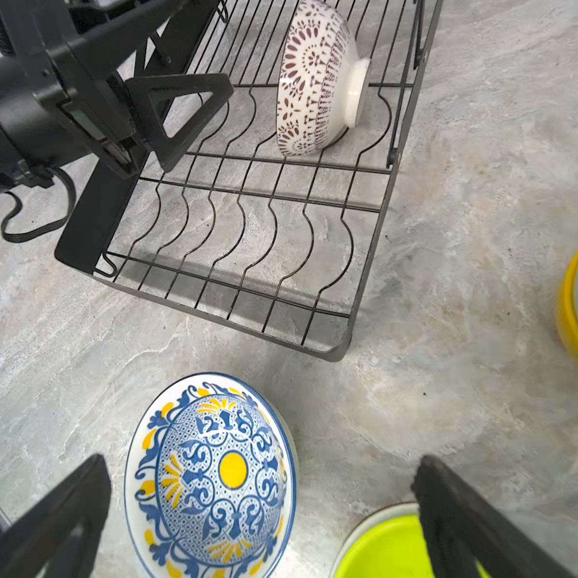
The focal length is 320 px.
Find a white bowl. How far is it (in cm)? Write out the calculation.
Position in the image: (322, 69)
Opposite edges: (280, 74), (364, 88)
Size in pixels = √((364 - 280)² + (88 - 74)²) = 85 px
Physical size ≈ 7.2 cm
Depth = focal length × physical size / size in pixels = 320 × 7.2 / 85 = 27.1 cm
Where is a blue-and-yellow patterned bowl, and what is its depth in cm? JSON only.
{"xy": [210, 466], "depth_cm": 25.1}
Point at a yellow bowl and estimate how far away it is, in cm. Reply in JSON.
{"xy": [573, 338], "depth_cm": 19.1}
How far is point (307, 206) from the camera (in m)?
0.33
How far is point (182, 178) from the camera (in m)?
0.39
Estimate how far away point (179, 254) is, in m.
0.36
